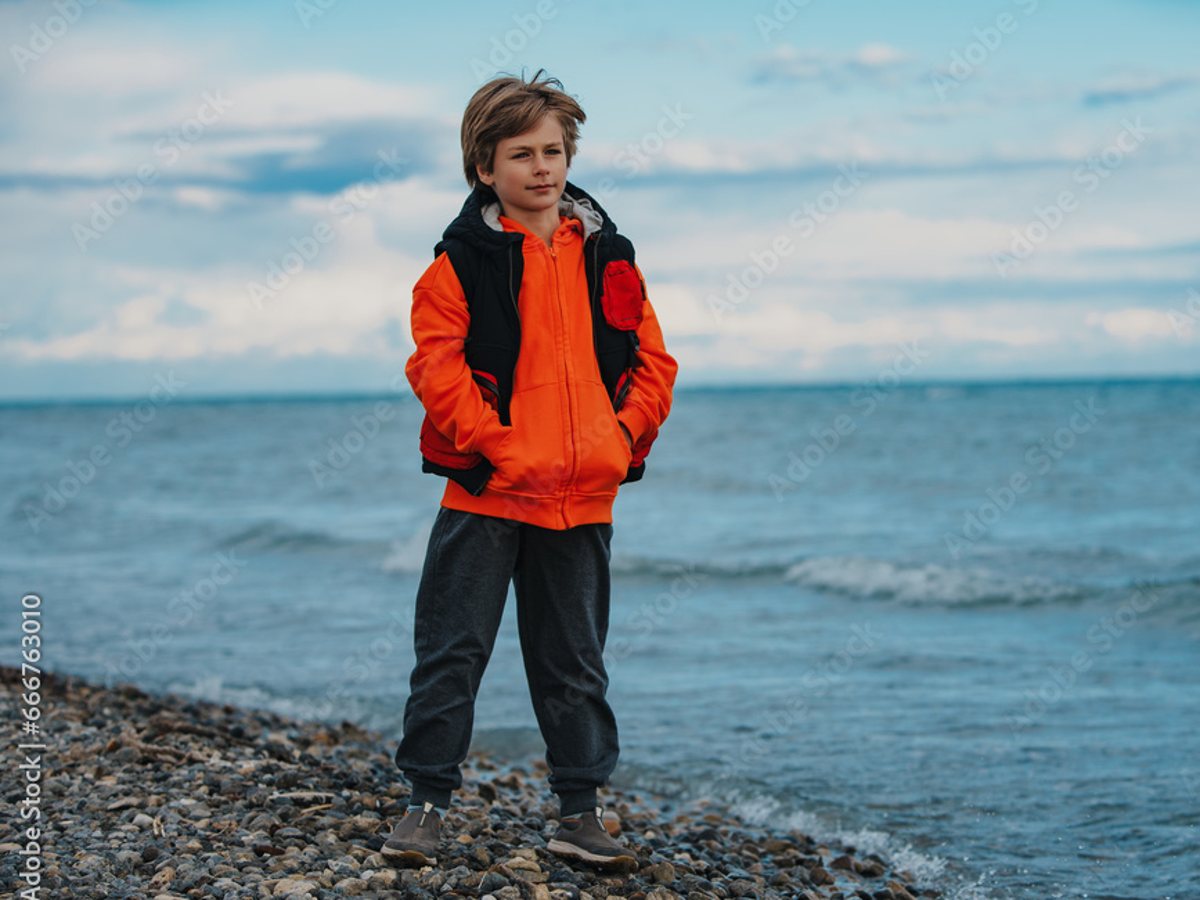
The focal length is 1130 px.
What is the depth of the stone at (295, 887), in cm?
343.6
